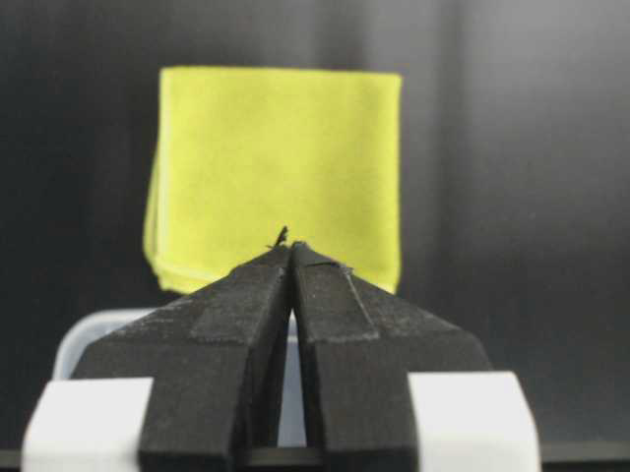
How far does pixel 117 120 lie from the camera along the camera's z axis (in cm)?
40.3

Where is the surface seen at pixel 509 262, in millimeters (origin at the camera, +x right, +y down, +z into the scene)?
(130, 19, 396)

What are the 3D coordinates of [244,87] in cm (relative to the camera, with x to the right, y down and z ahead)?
(-3.8, -9.2, 39.8)

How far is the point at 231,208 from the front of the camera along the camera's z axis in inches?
14.84

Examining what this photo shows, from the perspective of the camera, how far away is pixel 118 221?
1.317 feet

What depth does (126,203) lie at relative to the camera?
401 mm

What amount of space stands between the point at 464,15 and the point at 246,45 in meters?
0.14

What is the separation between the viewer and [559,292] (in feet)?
1.29

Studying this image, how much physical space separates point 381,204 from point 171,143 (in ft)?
0.44

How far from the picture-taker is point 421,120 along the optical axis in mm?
404

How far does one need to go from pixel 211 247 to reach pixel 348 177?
0.309ft

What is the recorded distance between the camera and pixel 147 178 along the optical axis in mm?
400

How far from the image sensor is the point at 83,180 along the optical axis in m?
0.40

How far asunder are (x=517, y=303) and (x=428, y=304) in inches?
2.24

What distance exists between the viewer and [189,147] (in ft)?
1.26

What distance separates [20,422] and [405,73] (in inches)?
12.72

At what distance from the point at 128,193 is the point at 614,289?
1.030 ft

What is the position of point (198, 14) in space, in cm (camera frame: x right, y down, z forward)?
(-6.9, -14.2, 40.8)
